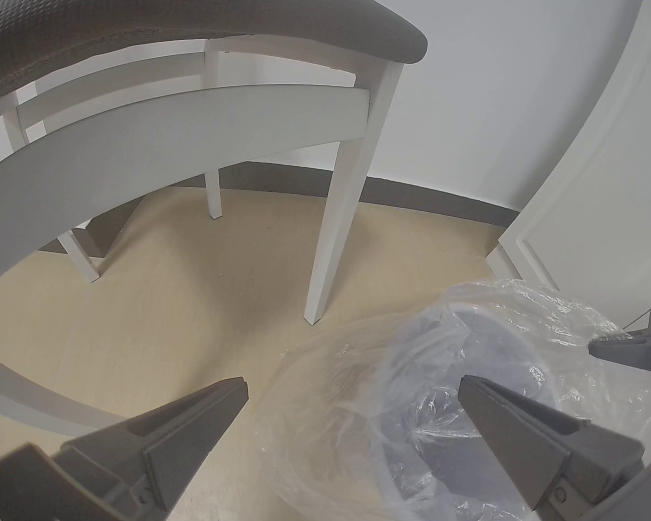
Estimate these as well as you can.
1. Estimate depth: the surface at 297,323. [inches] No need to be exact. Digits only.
17
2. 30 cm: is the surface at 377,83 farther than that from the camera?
no
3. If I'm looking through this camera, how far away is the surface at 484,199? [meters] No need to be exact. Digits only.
0.73
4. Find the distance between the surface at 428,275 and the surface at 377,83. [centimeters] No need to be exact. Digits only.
52
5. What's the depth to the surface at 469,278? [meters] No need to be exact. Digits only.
0.60
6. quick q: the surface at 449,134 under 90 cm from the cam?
yes
